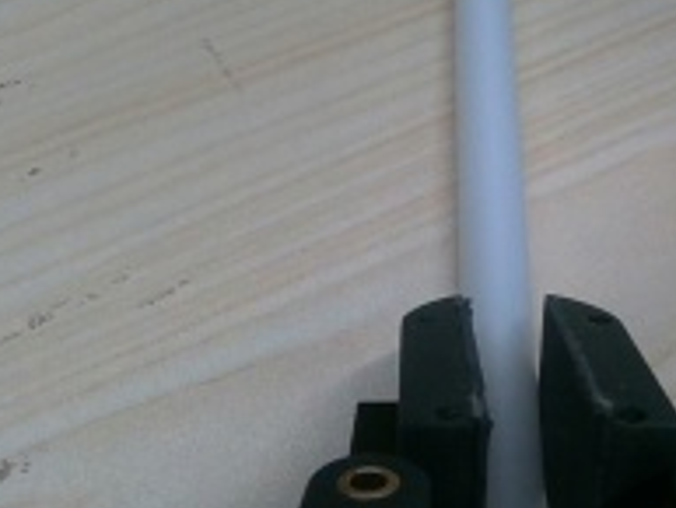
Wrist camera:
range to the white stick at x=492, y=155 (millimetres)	135
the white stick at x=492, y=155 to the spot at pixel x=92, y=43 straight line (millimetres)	91
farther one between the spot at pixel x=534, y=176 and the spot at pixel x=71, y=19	spot at pixel x=71, y=19
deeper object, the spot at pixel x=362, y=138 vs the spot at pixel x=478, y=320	spot at pixel x=362, y=138
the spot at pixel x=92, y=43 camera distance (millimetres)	173
